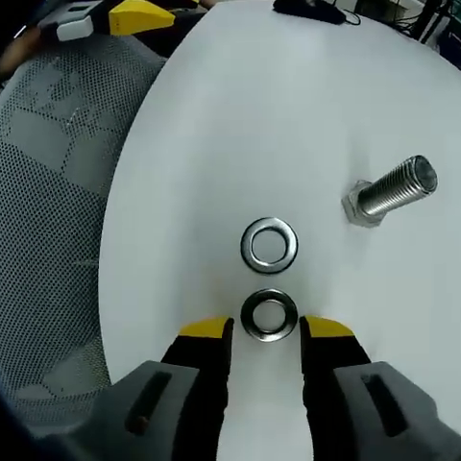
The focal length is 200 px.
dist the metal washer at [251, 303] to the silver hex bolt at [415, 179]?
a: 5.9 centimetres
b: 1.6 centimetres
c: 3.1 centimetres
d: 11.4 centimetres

d

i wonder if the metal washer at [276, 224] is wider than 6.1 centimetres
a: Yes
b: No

b

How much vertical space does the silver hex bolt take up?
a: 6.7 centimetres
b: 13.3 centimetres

a

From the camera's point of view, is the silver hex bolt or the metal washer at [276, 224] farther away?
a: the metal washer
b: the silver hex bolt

a

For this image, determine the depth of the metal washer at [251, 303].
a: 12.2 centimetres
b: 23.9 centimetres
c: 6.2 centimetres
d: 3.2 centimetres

a

